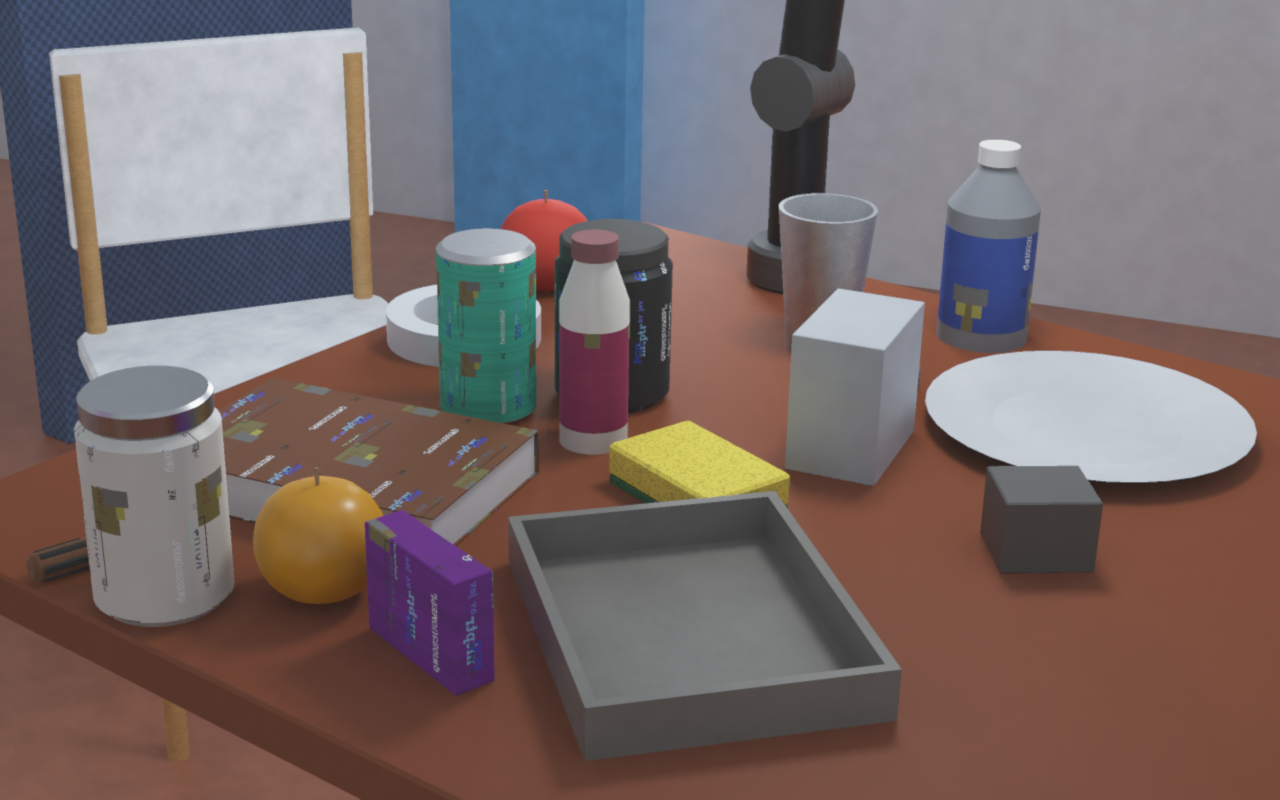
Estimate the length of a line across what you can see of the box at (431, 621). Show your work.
Physical size ≈ 7.8 cm
Opposite edges: (427, 527), (434, 678)
Size in the image = √((434 - 427)² + (678 - 527)²) = 151 px
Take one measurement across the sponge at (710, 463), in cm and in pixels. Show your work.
Physical size ≈ 10.3 cm
Opposite edges: (610, 460), (773, 466)
Size in the image = √((773 - 610)² + (466 - 460)²) = 163 px
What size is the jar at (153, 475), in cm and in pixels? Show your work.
Physical size ≈ 14.1 cm
Opposite edges: (141, 366), (170, 625)
Size in the image = √((170 - 141)² + (625 - 366)²) = 261 px
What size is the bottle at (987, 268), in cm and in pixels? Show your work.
Physical size ≈ 15.8 cm
Opposite edges: (979, 351), (1001, 140)
Size in the image = √((1001 - 979)² + (351 - 140)²) = 212 px
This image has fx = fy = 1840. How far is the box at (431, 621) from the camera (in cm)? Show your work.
Distance from the camera = focal length × physical size / size in the image = 1840 × 7.8 / 151 = 95.0 cm
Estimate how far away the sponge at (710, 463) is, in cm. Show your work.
Distance from the camera = focal length × physical size / size in the image = 1840 × 10.3 / 163 = 116.3 cm
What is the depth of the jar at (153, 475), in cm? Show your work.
Distance from the camera = focal length × physical size / size in the image = 1840 × 14.1 / 261 = 99.4 cm
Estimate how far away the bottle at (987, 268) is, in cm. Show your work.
Distance from the camera = focal length × physical size / size in the image = 1840 × 15.8 / 212 = 137.1 cm
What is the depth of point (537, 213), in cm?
145.5
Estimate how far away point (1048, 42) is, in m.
3.824
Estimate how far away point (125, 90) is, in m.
2.439
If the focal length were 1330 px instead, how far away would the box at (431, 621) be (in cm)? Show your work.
Distance from the camera = focal length × physical size / size in the image = 1330 × 7.8 / 151 = 68.7 cm
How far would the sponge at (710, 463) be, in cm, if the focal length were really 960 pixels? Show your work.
Distance from the camera = focal length × physical size / size in the image = 960 × 10.3 / 163 = 60.7 cm
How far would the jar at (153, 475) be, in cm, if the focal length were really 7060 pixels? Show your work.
Distance from the camera = focal length × physical size / size in the image = 7060 × 14.1 / 261 = 381.4 cm
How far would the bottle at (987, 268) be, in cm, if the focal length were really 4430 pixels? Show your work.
Distance from the camera = focal length × physical size / size in the image = 4430 × 15.8 / 212 = 330.2 cm
